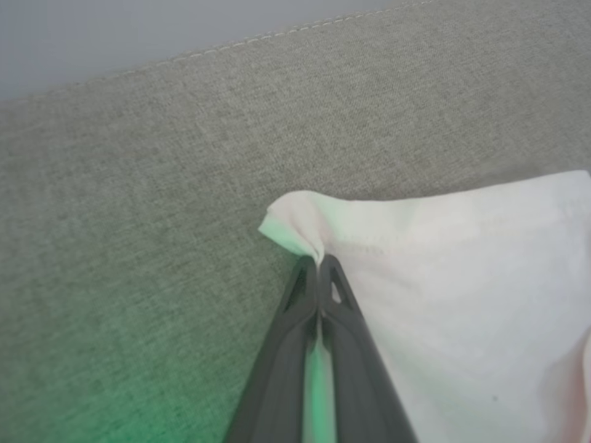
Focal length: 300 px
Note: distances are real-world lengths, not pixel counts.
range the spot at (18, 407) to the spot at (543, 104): 9.1 inches.
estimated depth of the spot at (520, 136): 5.2 inches.
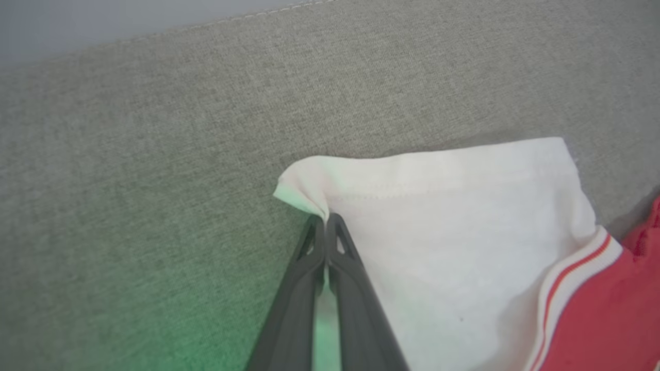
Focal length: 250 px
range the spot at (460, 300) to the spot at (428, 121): 3.4 inches.
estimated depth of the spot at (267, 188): 4.2 inches.
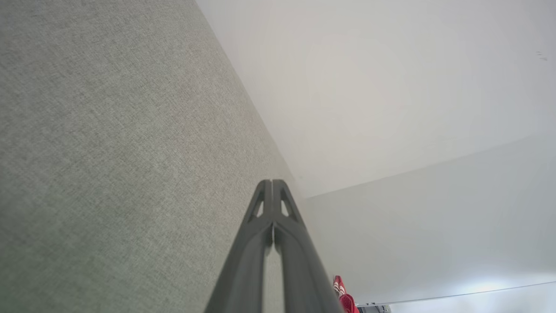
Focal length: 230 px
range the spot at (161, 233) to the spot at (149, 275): 1.1 inches.
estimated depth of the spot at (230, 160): 10.6 inches.
